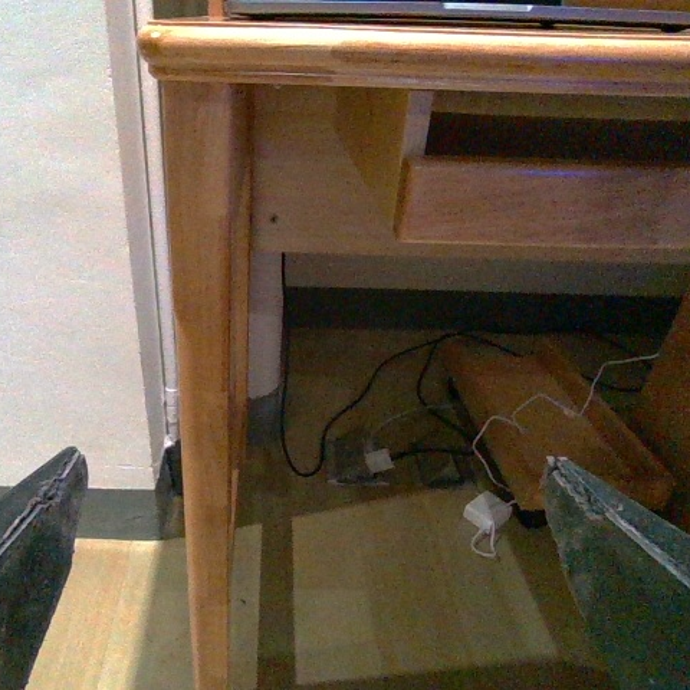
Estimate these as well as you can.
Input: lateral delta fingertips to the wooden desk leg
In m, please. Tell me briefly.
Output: About 0.039 m left.
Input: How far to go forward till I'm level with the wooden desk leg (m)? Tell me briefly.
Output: Approx. 0.257 m.
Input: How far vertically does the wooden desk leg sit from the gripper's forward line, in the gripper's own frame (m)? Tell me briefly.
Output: Roughly 0.014 m up.
